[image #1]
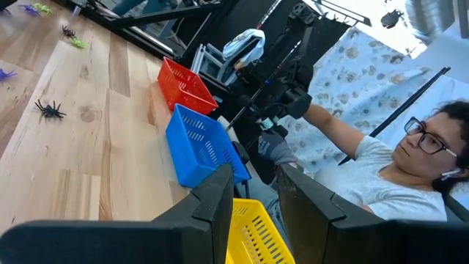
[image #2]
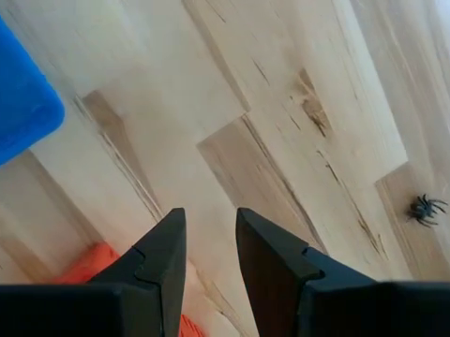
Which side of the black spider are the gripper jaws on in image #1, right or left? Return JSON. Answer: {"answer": "right"}
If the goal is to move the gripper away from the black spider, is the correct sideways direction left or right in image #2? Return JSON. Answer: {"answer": "left"}
